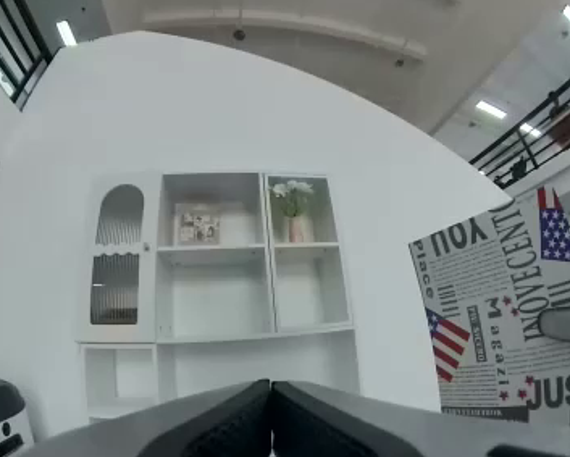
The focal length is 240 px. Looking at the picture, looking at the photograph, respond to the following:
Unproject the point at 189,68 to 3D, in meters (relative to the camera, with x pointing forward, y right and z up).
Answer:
(1.532, -0.644, 1.154)

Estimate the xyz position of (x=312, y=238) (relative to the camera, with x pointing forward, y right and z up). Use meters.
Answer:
(1.116, 0.126, -0.043)

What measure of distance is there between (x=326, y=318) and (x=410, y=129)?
1539 mm

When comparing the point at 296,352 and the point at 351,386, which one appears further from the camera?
the point at 296,352

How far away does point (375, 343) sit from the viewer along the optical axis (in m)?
1.024

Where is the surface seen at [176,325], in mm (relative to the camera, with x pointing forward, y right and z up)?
(901, -451, -398)

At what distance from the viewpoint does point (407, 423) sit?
0.187ft

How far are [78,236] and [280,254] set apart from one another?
3.173 ft

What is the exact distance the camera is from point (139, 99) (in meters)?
1.342

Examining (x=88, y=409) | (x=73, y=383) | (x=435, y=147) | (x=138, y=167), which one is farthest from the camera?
(x=435, y=147)

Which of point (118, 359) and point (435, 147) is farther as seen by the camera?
point (435, 147)

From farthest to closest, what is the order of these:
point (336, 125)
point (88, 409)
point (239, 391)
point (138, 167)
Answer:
point (336, 125)
point (138, 167)
point (88, 409)
point (239, 391)

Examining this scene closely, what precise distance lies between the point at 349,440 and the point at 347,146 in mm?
1571

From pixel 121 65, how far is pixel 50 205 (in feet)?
3.990

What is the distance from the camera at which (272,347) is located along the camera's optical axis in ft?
3.131

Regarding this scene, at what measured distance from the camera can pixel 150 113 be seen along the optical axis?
4.282ft

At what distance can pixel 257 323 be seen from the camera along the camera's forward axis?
3.196 ft

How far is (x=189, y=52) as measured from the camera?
1617 mm

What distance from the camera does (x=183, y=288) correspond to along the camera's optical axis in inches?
38.07

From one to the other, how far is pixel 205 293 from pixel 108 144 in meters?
1.024

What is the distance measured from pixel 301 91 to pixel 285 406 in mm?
1843

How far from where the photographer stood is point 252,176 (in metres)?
0.998

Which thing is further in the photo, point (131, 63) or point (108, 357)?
point (131, 63)
